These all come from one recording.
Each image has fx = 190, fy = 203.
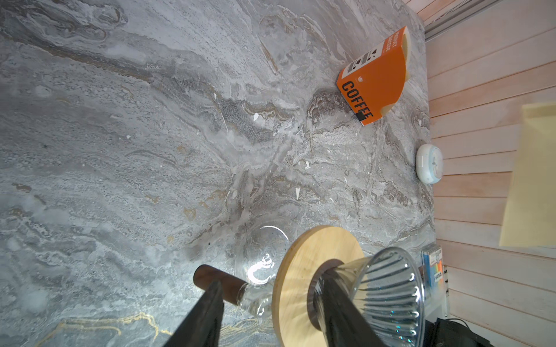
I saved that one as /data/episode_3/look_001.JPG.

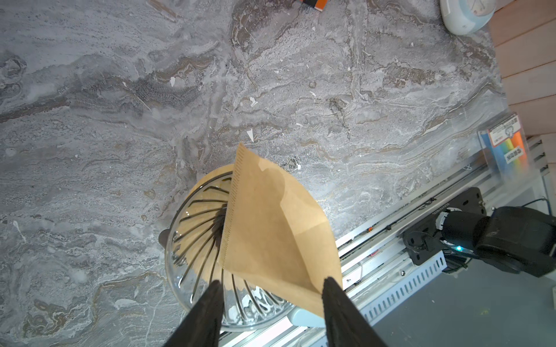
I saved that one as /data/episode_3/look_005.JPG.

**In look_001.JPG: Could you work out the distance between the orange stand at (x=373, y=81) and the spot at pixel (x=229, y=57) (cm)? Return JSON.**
{"estimate_cm": 24.7}

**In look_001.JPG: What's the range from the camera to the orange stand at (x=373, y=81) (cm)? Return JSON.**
{"estimate_cm": 34.1}

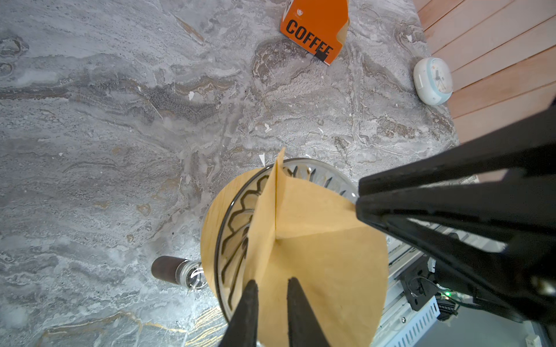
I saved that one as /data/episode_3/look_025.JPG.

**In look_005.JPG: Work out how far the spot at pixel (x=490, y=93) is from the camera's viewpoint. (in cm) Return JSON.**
{"estimate_cm": 41.3}

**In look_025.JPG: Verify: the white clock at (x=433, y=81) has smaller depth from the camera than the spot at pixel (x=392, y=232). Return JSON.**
{"estimate": false}

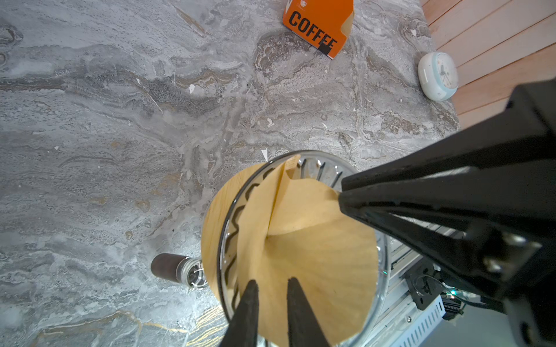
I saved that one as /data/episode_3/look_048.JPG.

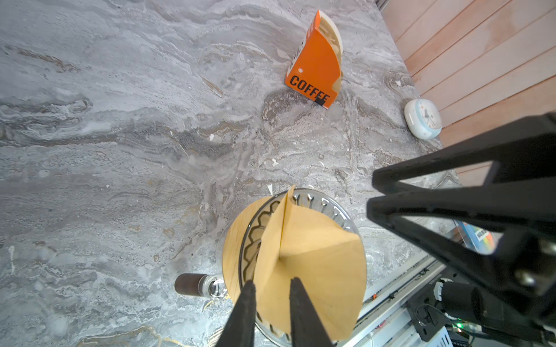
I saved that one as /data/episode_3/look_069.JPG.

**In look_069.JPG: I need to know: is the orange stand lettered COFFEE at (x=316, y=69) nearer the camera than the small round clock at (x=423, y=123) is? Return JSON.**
{"estimate": true}

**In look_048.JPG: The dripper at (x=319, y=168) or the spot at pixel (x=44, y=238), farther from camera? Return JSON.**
{"estimate": "spot at pixel (x=44, y=238)"}

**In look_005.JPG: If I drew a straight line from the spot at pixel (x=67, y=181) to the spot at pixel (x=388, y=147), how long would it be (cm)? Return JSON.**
{"estimate_cm": 50.9}

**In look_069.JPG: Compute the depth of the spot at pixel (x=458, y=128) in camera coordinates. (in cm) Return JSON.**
{"estimate_cm": 57.0}

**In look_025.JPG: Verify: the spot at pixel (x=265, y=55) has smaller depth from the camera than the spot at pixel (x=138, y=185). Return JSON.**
{"estimate": false}

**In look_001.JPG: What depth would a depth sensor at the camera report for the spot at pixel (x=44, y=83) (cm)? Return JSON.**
{"estimate_cm": 17.8}

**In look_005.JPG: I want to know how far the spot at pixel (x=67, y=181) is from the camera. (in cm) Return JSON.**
{"estimate_cm": 26.2}

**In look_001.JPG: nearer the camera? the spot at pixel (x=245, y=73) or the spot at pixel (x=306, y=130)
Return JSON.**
{"estimate": "spot at pixel (x=245, y=73)"}

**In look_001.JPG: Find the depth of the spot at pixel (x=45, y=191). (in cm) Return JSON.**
{"estimate_cm": 17.6}

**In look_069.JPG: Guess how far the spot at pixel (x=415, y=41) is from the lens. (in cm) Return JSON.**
{"estimate_cm": 61.0}

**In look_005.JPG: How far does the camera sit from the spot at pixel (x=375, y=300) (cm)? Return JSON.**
{"estimate_cm": 37.1}

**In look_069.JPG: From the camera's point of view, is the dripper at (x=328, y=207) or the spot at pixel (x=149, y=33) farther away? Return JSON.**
{"estimate": "spot at pixel (x=149, y=33)"}

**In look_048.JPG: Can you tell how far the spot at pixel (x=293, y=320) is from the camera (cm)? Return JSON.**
{"estimate_cm": 6.9}

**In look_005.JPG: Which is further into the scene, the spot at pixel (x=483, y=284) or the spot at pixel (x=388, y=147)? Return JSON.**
{"estimate": "spot at pixel (x=483, y=284)"}

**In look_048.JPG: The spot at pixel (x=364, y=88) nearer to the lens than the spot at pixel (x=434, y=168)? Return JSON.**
{"estimate": false}

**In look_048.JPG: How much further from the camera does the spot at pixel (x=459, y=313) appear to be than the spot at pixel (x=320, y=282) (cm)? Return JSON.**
{"estimate_cm": 27.5}

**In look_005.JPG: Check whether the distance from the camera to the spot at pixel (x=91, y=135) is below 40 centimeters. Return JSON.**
{"estimate": true}

